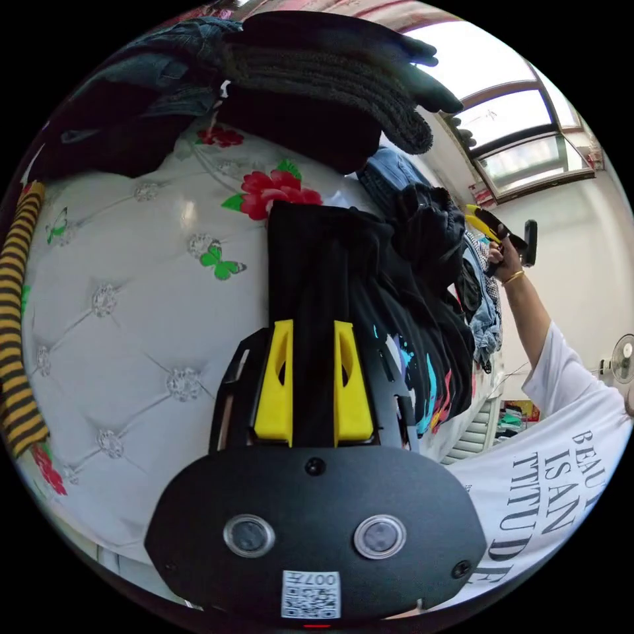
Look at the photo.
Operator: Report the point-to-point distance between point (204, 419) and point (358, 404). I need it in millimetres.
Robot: I'd say 150 mm.
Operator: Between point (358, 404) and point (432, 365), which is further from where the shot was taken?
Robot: That would be point (432, 365).
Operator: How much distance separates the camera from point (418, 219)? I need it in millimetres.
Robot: Around 281 mm.
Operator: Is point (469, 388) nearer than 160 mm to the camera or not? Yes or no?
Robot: no
